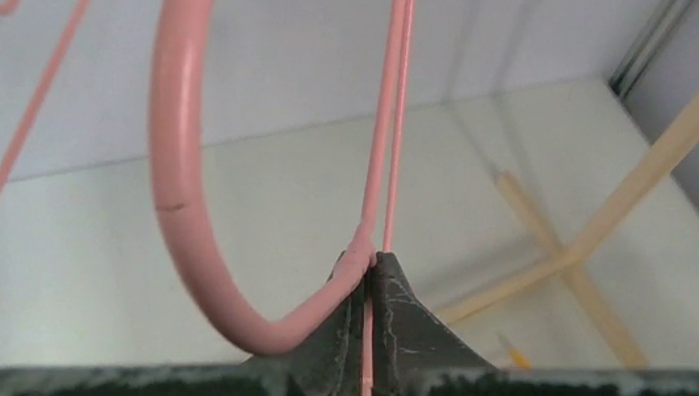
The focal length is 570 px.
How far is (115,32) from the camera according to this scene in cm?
52.6

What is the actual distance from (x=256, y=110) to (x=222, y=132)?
0.052m

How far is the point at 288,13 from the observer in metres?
0.567

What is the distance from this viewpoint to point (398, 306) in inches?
4.04

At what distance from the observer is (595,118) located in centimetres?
78.6

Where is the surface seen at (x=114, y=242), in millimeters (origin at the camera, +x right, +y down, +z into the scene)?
(-260, 49, 638)

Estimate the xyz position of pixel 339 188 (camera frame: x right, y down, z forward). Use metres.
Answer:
(-0.011, -0.012, 0.690)

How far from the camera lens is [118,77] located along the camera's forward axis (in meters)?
0.570

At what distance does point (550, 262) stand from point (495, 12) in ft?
0.975

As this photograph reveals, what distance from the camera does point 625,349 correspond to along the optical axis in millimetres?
604

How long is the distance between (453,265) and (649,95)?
42.7cm

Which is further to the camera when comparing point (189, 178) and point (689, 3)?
point (689, 3)

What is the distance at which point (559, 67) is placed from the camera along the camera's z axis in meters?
0.794

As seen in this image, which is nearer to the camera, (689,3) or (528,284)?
(528,284)

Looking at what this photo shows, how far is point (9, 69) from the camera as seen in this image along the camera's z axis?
0.526 meters

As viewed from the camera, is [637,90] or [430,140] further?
[637,90]

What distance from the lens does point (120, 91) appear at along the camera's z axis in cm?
58.8

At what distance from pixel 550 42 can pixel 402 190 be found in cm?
28.4

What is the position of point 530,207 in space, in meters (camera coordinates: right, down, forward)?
(0.223, 0.012, 0.684)

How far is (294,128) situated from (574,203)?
36.9 centimetres

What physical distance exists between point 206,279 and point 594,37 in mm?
806

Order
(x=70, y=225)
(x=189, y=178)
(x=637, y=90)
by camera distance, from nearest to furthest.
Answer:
(x=189, y=178) → (x=70, y=225) → (x=637, y=90)

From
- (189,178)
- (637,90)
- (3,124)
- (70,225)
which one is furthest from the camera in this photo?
(637,90)
